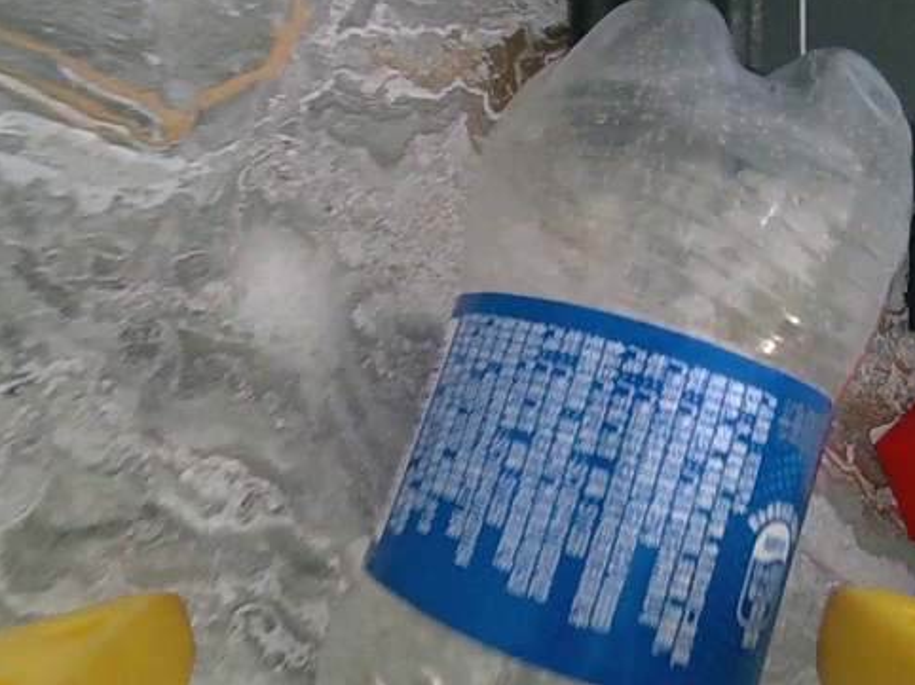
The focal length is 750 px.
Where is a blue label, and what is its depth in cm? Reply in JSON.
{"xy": [606, 481], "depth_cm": 8.6}
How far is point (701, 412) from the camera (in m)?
0.086
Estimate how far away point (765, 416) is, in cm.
8.8
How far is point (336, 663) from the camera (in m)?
0.101
